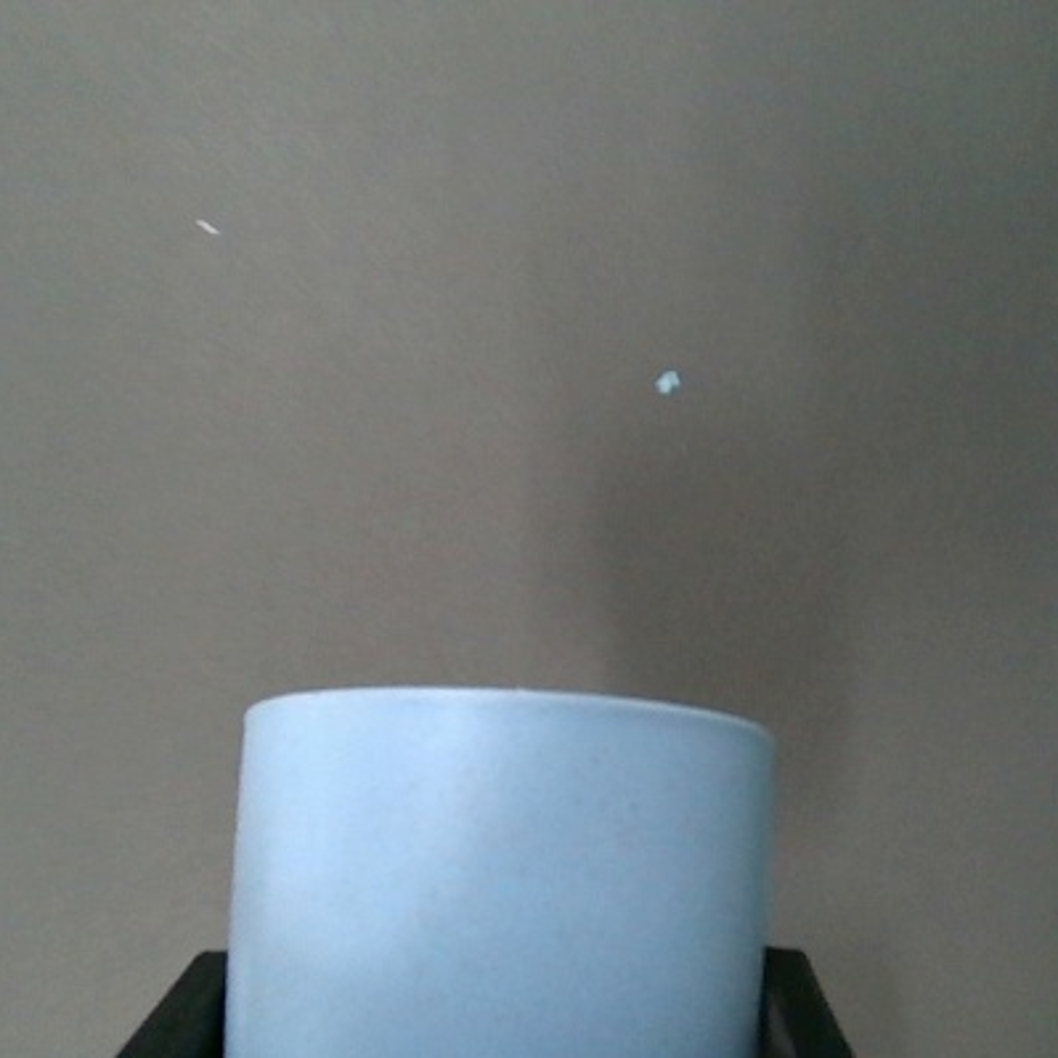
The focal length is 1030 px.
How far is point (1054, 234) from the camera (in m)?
0.311
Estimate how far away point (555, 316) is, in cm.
31.2
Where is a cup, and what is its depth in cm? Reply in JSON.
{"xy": [497, 916], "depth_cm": 10.9}
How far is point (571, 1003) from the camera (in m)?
0.109
